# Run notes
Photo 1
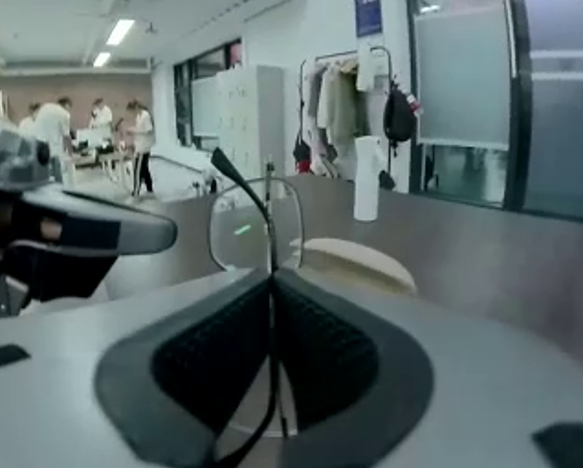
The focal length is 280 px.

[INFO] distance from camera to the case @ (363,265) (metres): 0.35
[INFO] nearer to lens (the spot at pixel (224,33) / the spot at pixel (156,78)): spot at pixel (224,33)
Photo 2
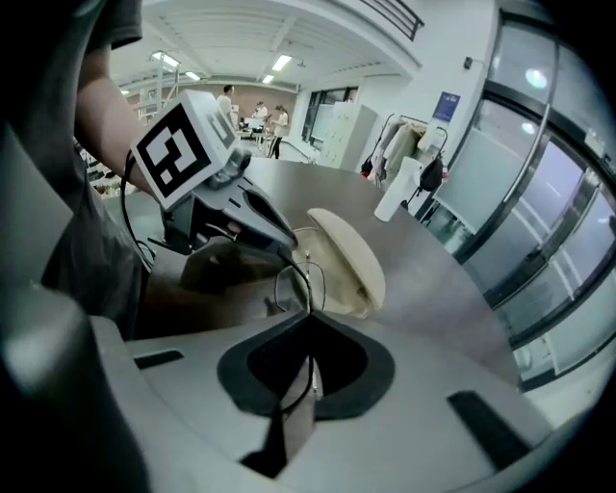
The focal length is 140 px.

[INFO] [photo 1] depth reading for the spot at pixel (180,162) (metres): 5.57
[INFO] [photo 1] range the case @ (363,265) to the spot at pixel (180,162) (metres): 5.98
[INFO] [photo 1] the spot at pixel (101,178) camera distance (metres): 4.63
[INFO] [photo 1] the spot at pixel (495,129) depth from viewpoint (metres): 1.98
